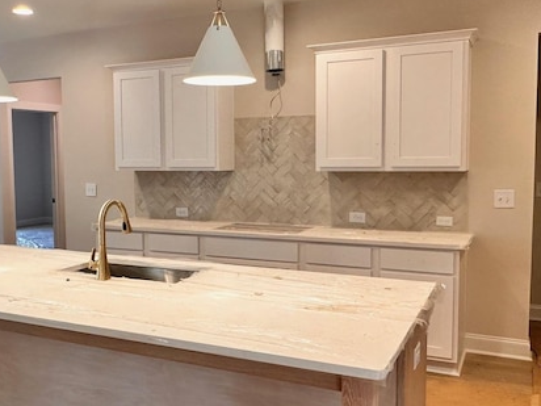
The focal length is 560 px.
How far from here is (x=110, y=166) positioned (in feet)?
16.8

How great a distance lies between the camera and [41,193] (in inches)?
436

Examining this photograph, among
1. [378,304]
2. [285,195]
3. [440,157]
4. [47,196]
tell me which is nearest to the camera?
[378,304]

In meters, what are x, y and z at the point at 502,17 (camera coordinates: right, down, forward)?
(1.53, -1.24, 3.87)

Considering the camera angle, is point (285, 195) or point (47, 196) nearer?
point (285, 195)

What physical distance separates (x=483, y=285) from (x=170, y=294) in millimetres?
2709

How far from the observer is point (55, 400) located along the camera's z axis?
8.32 ft

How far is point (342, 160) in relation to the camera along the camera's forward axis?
4.02m

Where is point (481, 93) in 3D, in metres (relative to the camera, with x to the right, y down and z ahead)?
(1.42, -0.74, 3.94)

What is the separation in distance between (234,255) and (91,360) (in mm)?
1736

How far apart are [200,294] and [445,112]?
2335 millimetres

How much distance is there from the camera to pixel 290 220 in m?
4.47

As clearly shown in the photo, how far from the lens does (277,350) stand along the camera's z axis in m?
1.53

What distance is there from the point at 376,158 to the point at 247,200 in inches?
45.8

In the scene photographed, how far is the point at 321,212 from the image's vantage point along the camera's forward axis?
4380 mm

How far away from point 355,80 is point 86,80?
264cm

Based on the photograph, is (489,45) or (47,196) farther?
(47,196)

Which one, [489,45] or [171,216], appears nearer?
[489,45]

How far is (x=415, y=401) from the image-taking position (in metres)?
2.26

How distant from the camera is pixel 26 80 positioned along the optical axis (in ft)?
17.8

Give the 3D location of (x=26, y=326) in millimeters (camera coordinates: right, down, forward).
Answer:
(-883, 449, 1957)

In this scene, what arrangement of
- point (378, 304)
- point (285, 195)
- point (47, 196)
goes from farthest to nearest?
point (47, 196) > point (285, 195) > point (378, 304)

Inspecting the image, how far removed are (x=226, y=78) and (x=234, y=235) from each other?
186 centimetres
